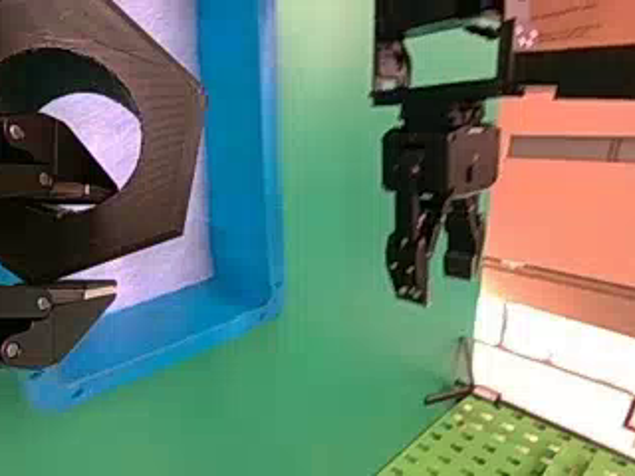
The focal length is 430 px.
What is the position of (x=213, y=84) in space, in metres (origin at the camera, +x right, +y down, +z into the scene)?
(-0.102, -0.150, 0.414)

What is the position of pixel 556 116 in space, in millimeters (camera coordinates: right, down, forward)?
(1183, -606, 2200)

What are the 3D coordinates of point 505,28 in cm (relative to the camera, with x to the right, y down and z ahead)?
(11.0, -12.4, 26.0)

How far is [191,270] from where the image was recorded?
1.500 feet

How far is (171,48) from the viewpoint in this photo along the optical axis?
39.6 cm

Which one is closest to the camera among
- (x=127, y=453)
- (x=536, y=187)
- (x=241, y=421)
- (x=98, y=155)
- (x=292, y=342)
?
(x=98, y=155)

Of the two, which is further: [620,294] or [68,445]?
[620,294]

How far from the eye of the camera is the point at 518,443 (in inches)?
37.43

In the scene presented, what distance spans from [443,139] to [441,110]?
23 mm

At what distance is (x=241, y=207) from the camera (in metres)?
0.428

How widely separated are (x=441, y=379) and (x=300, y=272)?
576 millimetres

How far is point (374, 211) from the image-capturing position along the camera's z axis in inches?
27.37

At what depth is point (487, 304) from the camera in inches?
99.17

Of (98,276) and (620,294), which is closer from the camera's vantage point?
(98,276)

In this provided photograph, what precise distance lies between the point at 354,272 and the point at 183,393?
317 mm

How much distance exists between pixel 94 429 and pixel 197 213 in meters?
0.248

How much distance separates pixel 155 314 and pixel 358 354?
0.423 m

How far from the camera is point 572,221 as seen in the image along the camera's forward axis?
2182mm

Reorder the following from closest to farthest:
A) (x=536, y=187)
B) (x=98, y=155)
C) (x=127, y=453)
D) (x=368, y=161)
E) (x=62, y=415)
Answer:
(x=98, y=155), (x=62, y=415), (x=127, y=453), (x=368, y=161), (x=536, y=187)

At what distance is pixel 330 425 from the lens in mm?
718

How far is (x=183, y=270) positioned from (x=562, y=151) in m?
2.249

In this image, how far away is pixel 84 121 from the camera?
35.1 centimetres

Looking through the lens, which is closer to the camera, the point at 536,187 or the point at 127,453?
the point at 127,453
